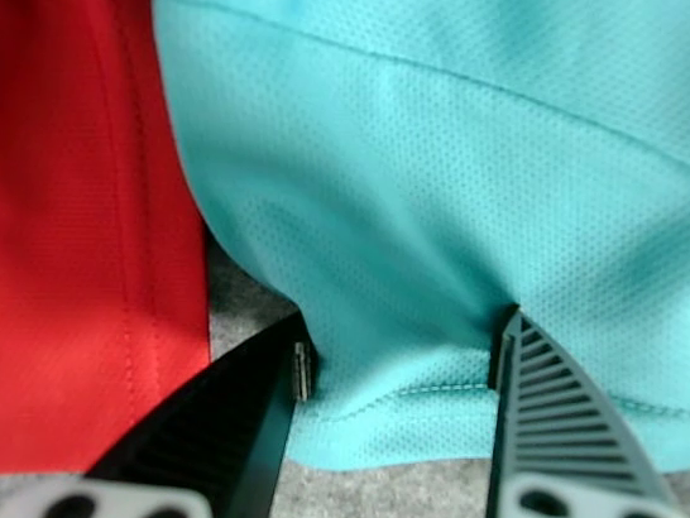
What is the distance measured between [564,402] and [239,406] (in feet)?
0.177

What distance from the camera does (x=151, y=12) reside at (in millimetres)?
101

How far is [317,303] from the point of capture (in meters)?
0.121

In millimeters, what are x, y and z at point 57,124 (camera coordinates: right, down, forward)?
(-55, -26, 108)

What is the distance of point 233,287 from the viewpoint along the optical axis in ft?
0.424

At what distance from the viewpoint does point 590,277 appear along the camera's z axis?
0.402 feet

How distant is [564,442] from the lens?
0.287 ft

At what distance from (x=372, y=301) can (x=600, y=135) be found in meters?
0.055

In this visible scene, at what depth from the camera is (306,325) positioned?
0.122 metres

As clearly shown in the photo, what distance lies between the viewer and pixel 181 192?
0.114 meters

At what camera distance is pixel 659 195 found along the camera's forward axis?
0.377ft

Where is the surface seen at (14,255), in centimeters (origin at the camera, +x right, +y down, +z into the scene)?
(-6.7, -0.1, 11.6)

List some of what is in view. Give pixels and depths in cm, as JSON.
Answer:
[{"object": "teal hem", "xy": [440, 392], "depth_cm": 12.8}, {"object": "red shirt", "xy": [48, 216], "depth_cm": 11.4}]

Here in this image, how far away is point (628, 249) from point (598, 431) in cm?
4.6
